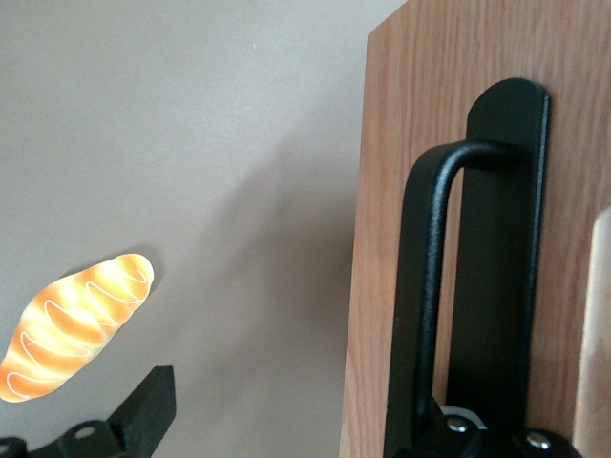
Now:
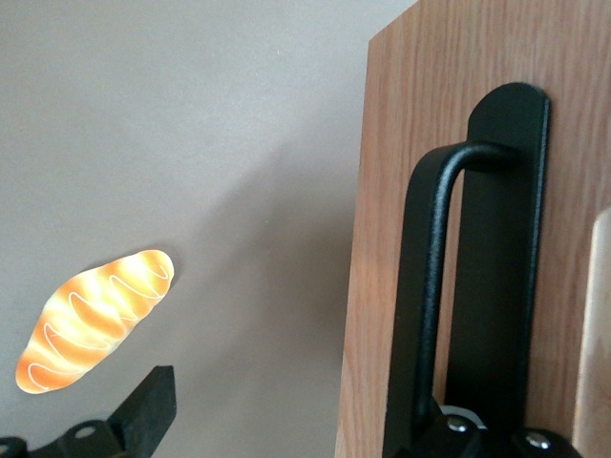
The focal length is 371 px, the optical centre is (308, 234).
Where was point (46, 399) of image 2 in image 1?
[27, 407]
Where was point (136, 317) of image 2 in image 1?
[116, 322]
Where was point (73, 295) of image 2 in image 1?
[48, 303]
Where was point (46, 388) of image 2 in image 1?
[26, 397]
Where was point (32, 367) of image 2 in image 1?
[11, 377]
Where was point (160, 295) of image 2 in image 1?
[140, 299]
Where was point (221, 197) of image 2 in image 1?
[200, 197]
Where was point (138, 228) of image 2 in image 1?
[116, 232]
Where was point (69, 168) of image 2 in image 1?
[41, 173]
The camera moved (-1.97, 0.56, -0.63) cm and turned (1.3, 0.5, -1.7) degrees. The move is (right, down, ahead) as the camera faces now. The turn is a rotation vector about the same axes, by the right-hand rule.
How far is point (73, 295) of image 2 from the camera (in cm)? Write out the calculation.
Match in image 1: (48, 303)
Lens distortion: small
With the camera's turn undone = (48, 303) rotated by (-1.3, -0.5, 1.7) degrees = (40, 304)
Disparity in x = 40 − 73 = -33 px
Pixels from centre = 40 − 308 = -268 px
Depth = (focal length × move right − pixels from centre × move ahead) / disparity = (371 × (-1.97) − (-268) × (-0.63)) / (-33) = (-730.87 − 168.84) / (-33) = -899.71 / (-33) = 27.3 cm
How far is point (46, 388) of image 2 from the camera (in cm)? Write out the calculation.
Match in image 1: (26, 397)
Lens distortion: small
With the camera's turn undone = (26, 397) rotated by (-1.3, -0.5, 1.7) degrees = (13, 400)
Disparity in x = 13 − 46 = -33 px
Pixels from centre = 13 − 308 = -295 px
Depth = (focal length × move right − pixels from centre × move ahead) / disparity = (371 × (-1.97) − (-295) × (-0.63)) / (-33) = (-730.87 − 185.85) / (-33) = -916.72 / (-33) = 27.8 cm
